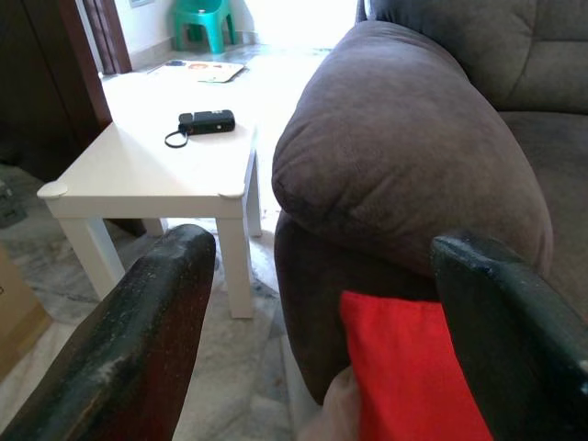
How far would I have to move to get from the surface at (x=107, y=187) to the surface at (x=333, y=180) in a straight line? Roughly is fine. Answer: 51 cm
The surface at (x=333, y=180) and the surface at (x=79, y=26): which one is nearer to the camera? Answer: the surface at (x=333, y=180)
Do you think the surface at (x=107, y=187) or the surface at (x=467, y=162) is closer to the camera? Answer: the surface at (x=467, y=162)
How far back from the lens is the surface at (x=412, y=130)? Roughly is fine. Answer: 31 cm
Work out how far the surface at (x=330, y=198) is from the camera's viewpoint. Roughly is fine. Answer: 31 cm
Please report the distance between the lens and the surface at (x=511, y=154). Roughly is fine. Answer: 34 cm
